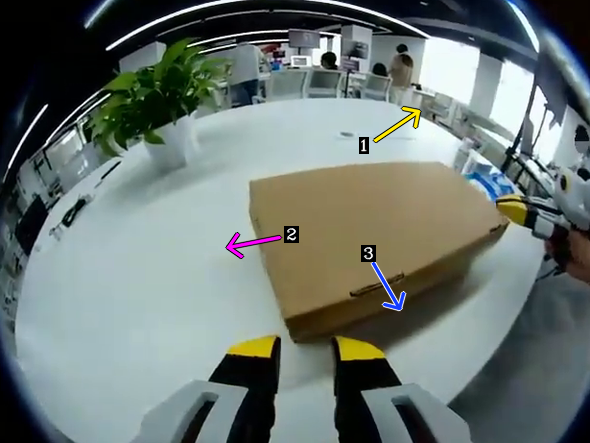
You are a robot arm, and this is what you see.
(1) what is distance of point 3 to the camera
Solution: approx. 19.6 cm
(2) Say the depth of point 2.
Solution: approx. 26.8 cm
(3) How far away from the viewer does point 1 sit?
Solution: approx. 353.0 cm
